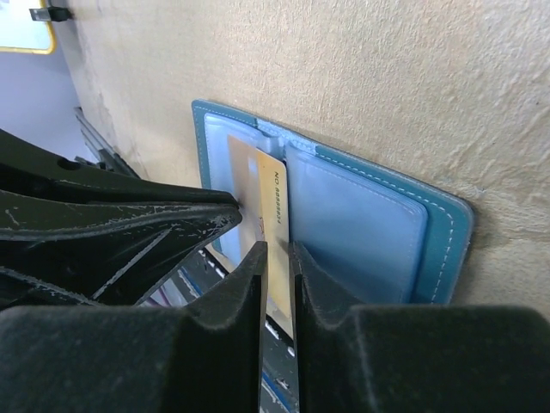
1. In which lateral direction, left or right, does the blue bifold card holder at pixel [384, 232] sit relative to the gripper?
right
